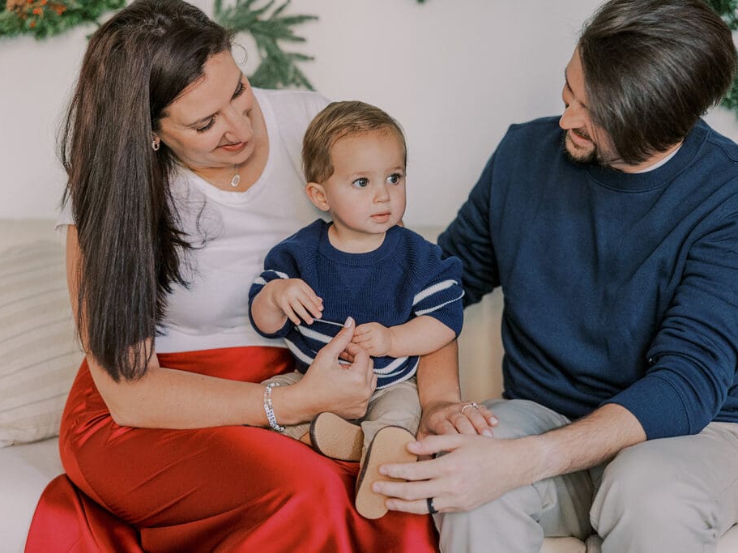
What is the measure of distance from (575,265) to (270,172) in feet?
2.15

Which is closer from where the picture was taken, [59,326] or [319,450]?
[319,450]

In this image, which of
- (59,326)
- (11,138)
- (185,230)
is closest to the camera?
(185,230)

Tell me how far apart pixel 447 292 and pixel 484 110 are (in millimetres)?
883

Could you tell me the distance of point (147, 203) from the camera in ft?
5.01

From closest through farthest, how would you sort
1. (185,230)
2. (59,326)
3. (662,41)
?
1. (662,41)
2. (185,230)
3. (59,326)

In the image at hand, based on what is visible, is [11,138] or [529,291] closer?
[529,291]

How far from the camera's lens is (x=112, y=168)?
4.94 feet

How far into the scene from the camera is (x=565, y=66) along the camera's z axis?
7.63ft

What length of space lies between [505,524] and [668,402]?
349 millimetres

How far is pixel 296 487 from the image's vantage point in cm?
141

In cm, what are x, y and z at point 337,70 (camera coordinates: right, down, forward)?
(-9, -57, 231)

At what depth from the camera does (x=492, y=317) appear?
2.11m

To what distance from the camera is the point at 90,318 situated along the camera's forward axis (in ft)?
5.05

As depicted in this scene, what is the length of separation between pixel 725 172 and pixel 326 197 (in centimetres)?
74

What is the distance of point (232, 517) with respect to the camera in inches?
56.9

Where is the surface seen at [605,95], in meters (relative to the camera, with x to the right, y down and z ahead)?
(0.41, -0.31, 1.43)

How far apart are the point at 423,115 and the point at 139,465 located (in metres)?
1.26

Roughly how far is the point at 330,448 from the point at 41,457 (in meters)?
0.73

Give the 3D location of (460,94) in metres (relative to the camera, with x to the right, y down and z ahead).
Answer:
(0.26, -0.51, 2.31)

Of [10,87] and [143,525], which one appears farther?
[10,87]

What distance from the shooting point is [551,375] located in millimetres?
1703

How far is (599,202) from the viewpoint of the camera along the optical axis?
161 cm
